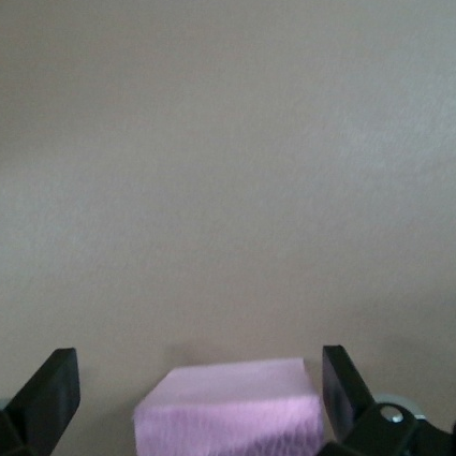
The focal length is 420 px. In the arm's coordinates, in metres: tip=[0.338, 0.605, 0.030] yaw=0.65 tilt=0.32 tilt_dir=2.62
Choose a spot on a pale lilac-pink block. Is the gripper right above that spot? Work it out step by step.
Pale lilac-pink block: pixel (253, 408)
Spot straight below the gripper: (215, 338)
Offset right in the image ≈ 0.022 m
Offset up in the image ≈ -0.012 m
Image right, in the arm's axes = (cos(yaw), sin(yaw)) = (cos(0.65), sin(0.65)) = (0.796, 0.605)
Image up, in the arm's axes = (-sin(yaw), cos(yaw)) = (-0.605, 0.796)
Move = offset right × image right + offset up × image up = 0.022 × (0.796, 0.605) + (-0.012) × (-0.605, 0.796) = (0.025, 0.004) m
New position = tip + move = (0.338, 0.605) + (0.025, 0.004) = (0.363, 0.609) m
Length of the move = √(0.025² + 0.004²) = 0.025 m
Lined up (within 0.02 m)? 0.025 ≥ 0.02, so no
